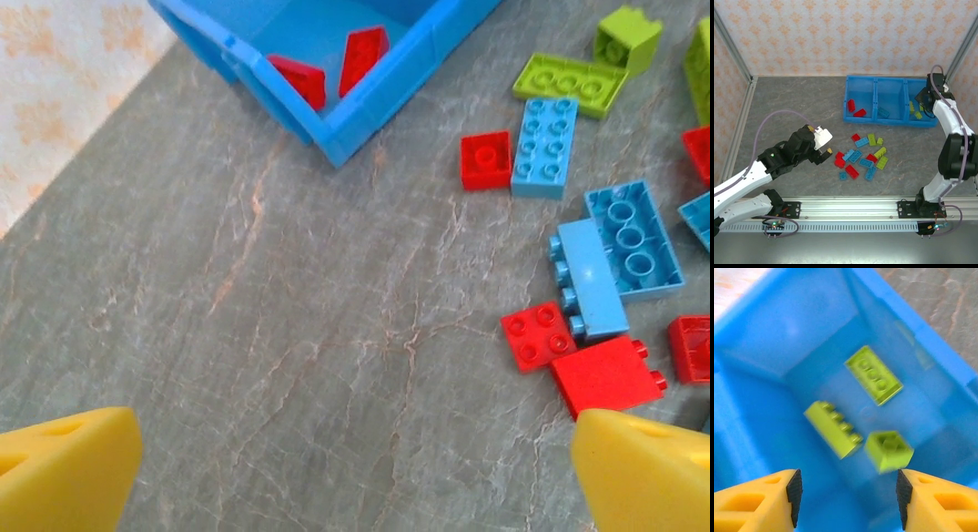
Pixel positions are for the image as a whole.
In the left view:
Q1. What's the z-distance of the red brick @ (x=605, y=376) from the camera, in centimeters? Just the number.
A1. 21.0

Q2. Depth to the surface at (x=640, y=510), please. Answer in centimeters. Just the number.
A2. 7.4

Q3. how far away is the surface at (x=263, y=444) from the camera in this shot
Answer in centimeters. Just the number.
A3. 29.6

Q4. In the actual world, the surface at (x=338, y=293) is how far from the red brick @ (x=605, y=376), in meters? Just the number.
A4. 0.172

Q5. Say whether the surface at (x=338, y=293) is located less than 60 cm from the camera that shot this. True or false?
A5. True.

